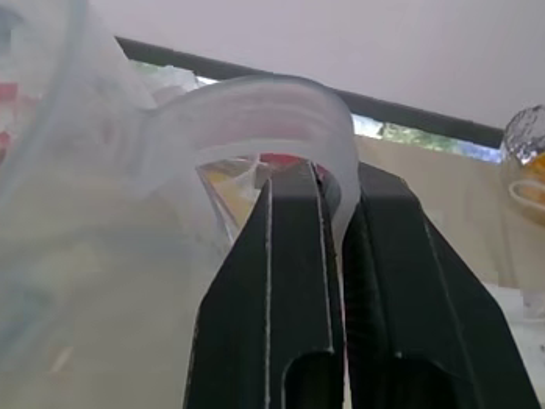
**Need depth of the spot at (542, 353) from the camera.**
About 43.8 cm

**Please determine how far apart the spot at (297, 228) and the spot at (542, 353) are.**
About 41.9 cm

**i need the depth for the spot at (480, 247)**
About 55.8 cm

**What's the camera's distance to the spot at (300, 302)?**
About 6.5 cm

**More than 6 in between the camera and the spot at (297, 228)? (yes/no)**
No

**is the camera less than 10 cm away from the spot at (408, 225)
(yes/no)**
Yes

